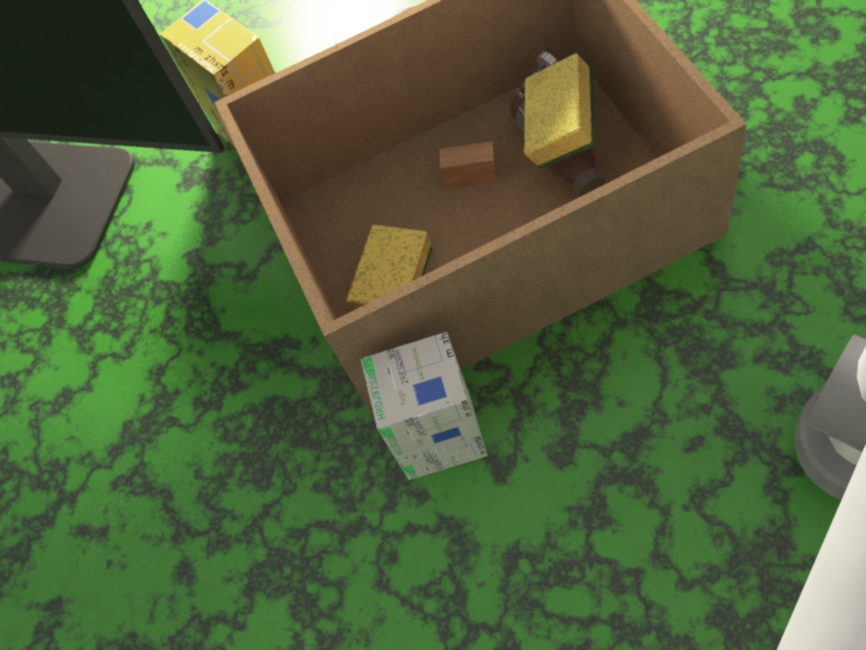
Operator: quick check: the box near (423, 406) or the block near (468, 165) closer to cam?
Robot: box
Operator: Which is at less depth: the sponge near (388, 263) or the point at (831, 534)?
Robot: point at (831, 534)
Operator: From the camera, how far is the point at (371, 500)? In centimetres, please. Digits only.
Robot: 87.8
